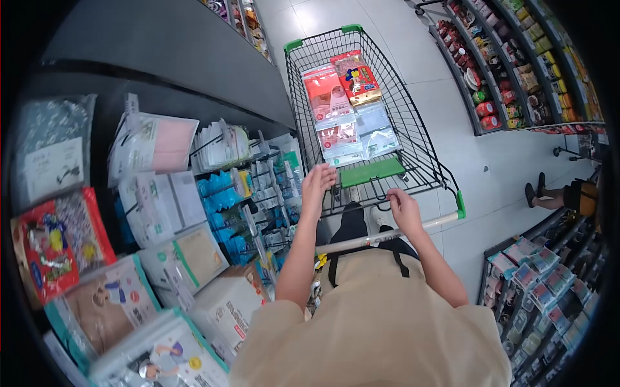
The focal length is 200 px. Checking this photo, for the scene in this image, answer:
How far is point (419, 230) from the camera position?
0.431 m

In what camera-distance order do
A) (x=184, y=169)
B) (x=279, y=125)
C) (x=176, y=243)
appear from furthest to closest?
(x=279, y=125) > (x=184, y=169) > (x=176, y=243)

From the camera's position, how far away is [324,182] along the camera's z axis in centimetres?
57.6

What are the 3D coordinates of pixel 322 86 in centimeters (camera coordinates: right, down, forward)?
(5.4, -56.6, 87.9)

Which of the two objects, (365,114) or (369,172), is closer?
(369,172)

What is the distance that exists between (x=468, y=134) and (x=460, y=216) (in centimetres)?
127.3

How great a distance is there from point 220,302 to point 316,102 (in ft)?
3.091

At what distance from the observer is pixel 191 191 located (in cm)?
55.9

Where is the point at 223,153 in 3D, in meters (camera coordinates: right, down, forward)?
(-0.333, -0.173, 0.691)

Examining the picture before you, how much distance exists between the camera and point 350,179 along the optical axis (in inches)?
32.37

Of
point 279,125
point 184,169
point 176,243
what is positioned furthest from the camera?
point 279,125

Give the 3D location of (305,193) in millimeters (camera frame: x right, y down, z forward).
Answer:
(-16, -14, 517)

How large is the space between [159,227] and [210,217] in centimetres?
32.8

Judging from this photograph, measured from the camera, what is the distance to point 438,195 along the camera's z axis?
133.7 centimetres

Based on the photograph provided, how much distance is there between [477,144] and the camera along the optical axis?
46.71 inches

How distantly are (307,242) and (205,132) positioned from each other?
55.8 centimetres

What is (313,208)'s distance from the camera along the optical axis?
502 mm

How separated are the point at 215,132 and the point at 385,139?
791 millimetres

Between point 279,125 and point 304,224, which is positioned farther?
point 279,125

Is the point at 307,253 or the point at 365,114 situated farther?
the point at 365,114

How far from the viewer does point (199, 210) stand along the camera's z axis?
0.567 meters

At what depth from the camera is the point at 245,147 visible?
814 mm

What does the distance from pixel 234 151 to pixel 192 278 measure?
50.7 centimetres
